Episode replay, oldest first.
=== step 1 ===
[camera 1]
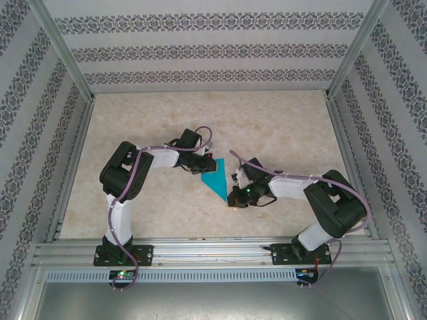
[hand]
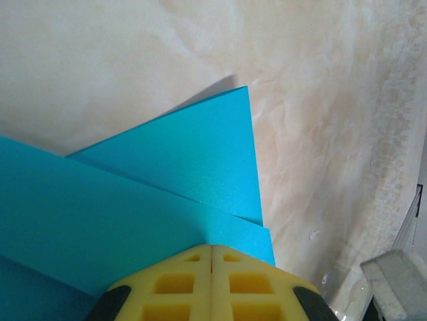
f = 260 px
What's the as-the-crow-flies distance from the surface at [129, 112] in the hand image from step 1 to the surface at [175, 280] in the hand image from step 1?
Around 1.9in, point to point.
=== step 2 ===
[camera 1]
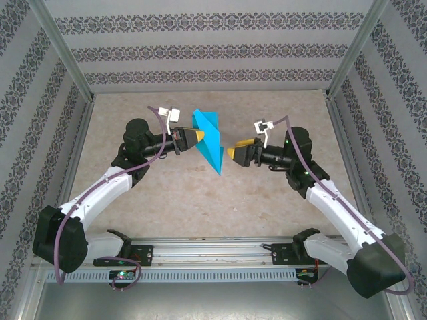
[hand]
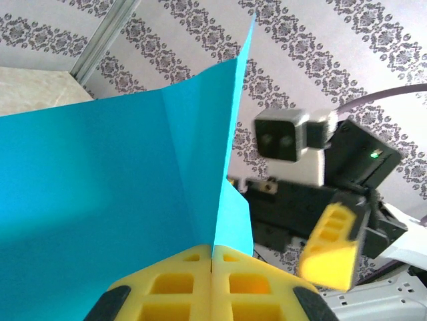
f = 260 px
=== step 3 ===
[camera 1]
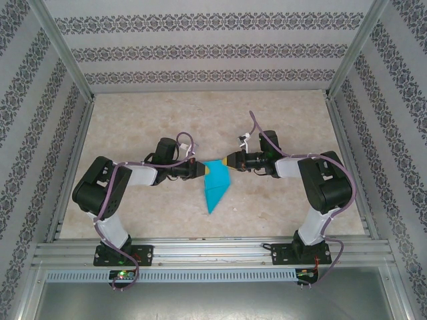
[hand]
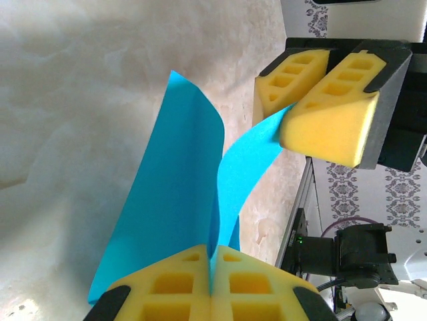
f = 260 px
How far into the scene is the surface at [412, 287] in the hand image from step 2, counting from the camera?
Around 16.4in.
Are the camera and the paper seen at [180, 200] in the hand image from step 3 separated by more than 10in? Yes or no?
no
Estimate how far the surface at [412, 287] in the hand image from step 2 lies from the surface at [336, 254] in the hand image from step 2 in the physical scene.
About 15.3in.
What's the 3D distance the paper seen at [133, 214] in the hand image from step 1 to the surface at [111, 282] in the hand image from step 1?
Estimated: 0.7in.
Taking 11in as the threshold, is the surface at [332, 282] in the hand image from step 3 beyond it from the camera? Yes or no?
yes
